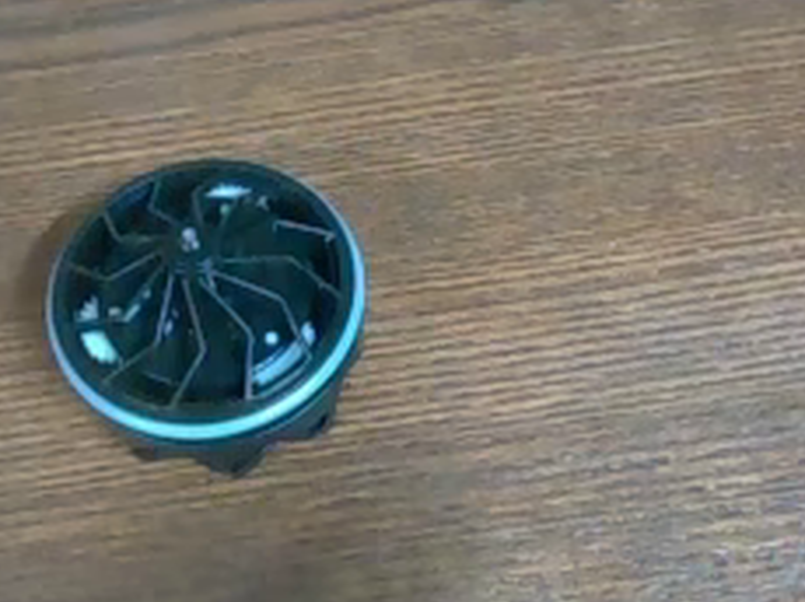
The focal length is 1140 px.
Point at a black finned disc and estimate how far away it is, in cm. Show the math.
Pixel: (204, 313)
Edges: (50, 308), (362, 308)
Apparent span = 362 - 50 = 312 px
Actual span: about 5.1 cm
Depth = focal length * actual span / apparent span = 1140 * 5.1 / 312 = 18.6 cm
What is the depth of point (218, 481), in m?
0.20
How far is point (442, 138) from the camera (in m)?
0.23
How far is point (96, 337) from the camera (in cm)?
18.4
